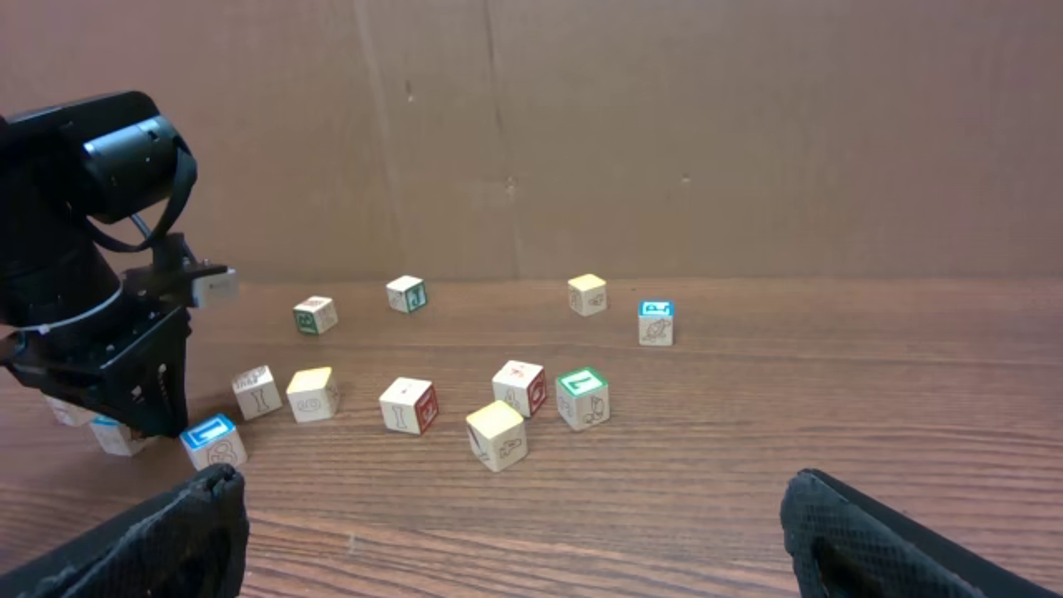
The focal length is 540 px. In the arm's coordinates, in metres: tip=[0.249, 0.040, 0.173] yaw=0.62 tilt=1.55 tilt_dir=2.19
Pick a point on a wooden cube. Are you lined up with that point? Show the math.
Wooden cube: at (495, 422)
Where the gripper would land if lowered vertically: below the image
Error right in the image: about -0.038 m
Error up in the image: about 0.219 m
Image right, in the arm's axes = (cos(yaw), sin(yaw)) = (cos(0.62), sin(0.62)) = (0.814, 0.581)
Image up, in the arm's axes = (-sin(yaw), cos(yaw)) = (-0.581, 0.814)
Move = error right * image right + error up * image up = -0.038 * (0.814, 0.581) + 0.219 * (-0.581, 0.814) = (-0.158, 0.156) m
Goal = tip + move = (0.249, 0.040) + (-0.158, 0.156) = (0.091, 0.196) m
Length of the move = sqrt((-0.158)^2 + 0.156^2) = 0.222 m
Lined up (within 0.02 m)? 0.222 >= 0.02, so no
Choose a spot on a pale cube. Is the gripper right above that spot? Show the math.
Pale cube: at (211, 441)
Where the gripper would land if lowered vertically: below the image
Error right in the image: about -0.237 m
Error up in the image: about 0.218 m
Image right, in the arm's axes = (cos(yaw), sin(yaw)) = (cos(0.62), sin(0.62)) = (0.814, 0.581)
Image up, in the arm's axes = (-sin(yaw), cos(yaw)) = (-0.581, 0.814)
Move = error right * image right + error up * image up = -0.237 * (0.814, 0.581) + 0.218 * (-0.581, 0.814) = (-0.320, 0.040) m
Goal = tip + move = (0.249, 0.040) + (-0.320, 0.040) = (-0.071, 0.080) m
Length of the move = sqrt((-0.320)^2 + 0.040^2) = 0.322 m
Lined up (within 0.02 m)? 0.322 >= 0.02, so no
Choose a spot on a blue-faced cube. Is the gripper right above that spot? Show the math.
Blue-faced cube: at (655, 309)
Where the gripper would land if lowered vertically: below the image
Error right in the image: about 0.097 m
Error up in the image: about 0.357 m
Image right, in the arm's axes = (cos(yaw), sin(yaw)) = (cos(0.62), sin(0.62)) = (0.814, 0.581)
Image up, in the arm's axes = (-sin(yaw), cos(yaw)) = (-0.581, 0.814)
Move = error right * image right + error up * image up = 0.097 * (0.814, 0.581) + 0.357 * (-0.581, 0.814) = (-0.128, 0.347) m
Goal = tip + move = (0.249, 0.040) + (-0.128, 0.347) = (0.121, 0.387) m
Length of the move = sqrt((-0.128)^2 + 0.347^2) = 0.370 m
Lined up (within 0.02 m)? 0.370 >= 0.02, so no
